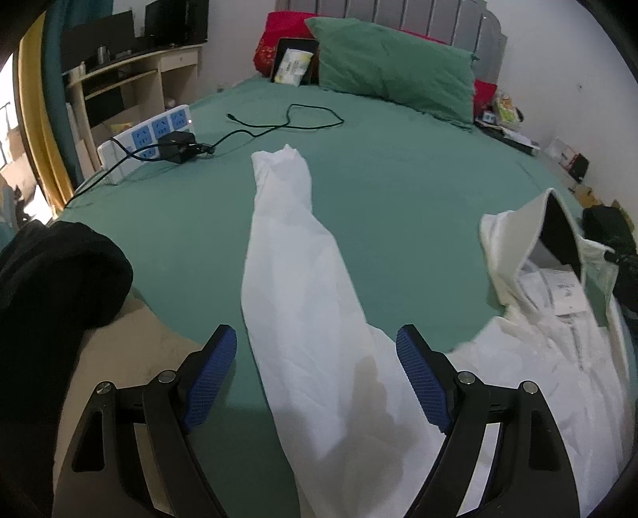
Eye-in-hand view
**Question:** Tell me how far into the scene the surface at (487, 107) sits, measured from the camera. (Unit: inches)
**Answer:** 31.1

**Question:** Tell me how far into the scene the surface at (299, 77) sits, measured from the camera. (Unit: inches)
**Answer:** 31.4

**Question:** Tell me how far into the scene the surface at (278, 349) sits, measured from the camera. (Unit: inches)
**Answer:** 5.7

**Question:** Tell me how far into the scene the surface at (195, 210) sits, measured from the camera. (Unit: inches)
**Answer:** 9.6

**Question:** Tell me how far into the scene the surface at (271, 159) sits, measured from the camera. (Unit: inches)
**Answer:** 11.2

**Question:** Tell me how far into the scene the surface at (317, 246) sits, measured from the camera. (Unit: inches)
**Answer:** 8.3

